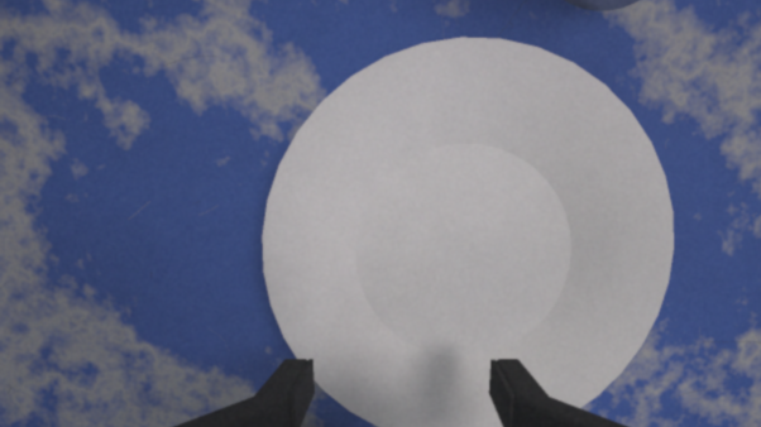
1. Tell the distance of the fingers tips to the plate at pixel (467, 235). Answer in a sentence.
The plate is located 7.0 cm from the end effector's fingertips.
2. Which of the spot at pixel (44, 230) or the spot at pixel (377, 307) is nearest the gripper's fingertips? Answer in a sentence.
Considering the spot at pixel (44, 230) and the spot at pixel (377, 307), the one nearest the gripper tips turns out to be the spot at pixel (377, 307).
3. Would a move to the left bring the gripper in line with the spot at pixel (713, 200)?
nope
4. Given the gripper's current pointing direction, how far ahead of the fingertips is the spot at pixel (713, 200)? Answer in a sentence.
Only counting the approach direction, the spot at pixel (713, 200) is forward of the fingertip plane by 4.4 cm.
